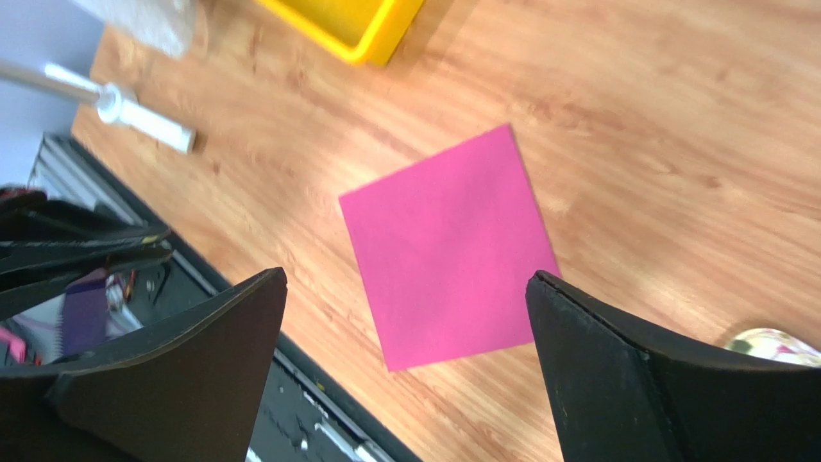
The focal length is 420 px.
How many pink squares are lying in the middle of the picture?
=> One pink square.
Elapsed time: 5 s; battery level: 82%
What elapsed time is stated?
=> 5 s
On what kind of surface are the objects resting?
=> They are resting on a light brown surface with a wood grain.
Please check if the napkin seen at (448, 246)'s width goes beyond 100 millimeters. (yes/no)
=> yes
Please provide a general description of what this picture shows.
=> The picture shows a view between dark gripper fingers of a flat pink square lying on a wooden surface, with part of a yellow container at the top and a round, patterned object at the right.
